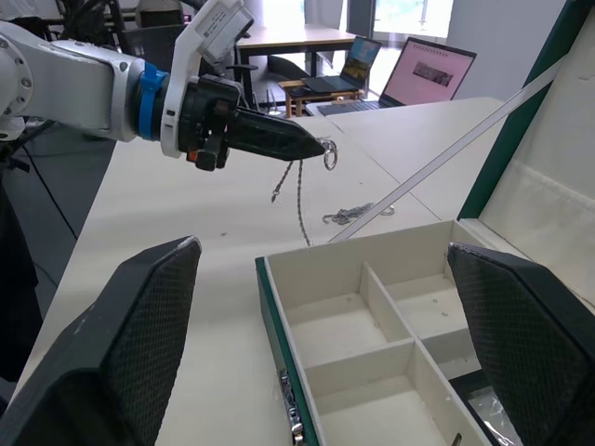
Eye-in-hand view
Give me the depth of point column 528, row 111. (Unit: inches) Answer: 10.6 inches.
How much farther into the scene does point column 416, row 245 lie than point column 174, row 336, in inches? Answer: 8.9 inches.
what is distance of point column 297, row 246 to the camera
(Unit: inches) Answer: 14.7 inches.
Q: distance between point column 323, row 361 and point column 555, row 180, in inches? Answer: 8.0 inches.
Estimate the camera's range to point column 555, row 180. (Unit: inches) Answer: 9.9 inches.
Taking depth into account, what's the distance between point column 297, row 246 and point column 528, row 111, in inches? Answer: 9.0 inches.
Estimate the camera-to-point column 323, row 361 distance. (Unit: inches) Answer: 8.7 inches.
